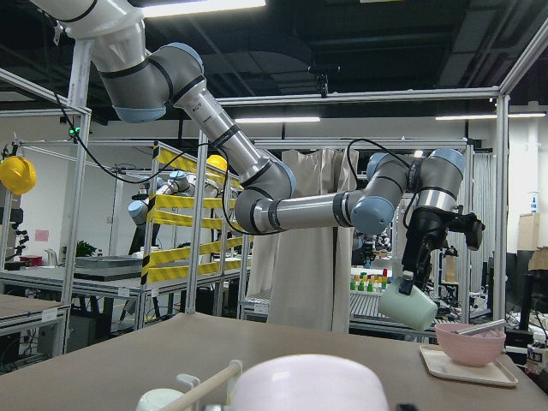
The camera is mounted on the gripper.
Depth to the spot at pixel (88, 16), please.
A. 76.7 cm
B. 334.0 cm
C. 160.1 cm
A. 76.7 cm
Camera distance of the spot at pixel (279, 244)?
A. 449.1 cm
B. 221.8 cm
B. 221.8 cm
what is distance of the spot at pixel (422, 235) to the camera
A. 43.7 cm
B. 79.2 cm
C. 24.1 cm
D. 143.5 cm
B. 79.2 cm
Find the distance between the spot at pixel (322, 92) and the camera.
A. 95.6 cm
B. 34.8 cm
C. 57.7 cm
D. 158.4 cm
D. 158.4 cm
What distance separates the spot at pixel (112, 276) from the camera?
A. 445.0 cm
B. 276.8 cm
B. 276.8 cm
